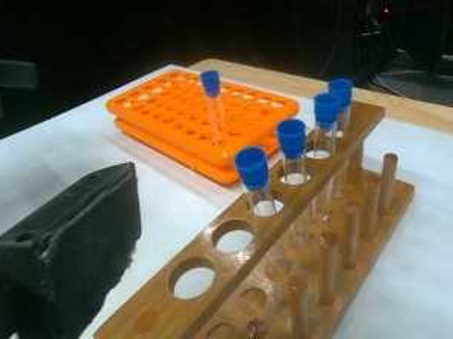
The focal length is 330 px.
**Question:** After turning the image 90 degrees clockwise, is the blue cap located at (290,129) above or below the test tube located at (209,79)?
**Answer:** Below

**Question:** Comparing closeness to the camera, which of these claims is a mistake: the blue cap located at (290,129) is nearer or the test tube is nearer?
**Answer:** The test tube is nearer

**Question:** Judging sizes from this photo as if everything were the same distance away, would you overestimate or underestimate the size of the test tube relative to the blue cap located at (290,129)?
**Answer:** Underestimate

**Question:** Suppose the test tube leans over sideways onto the blue cap located at (290,129). Which side of the test tube should be propped, left or right, camera's view?
**Answer:** Right

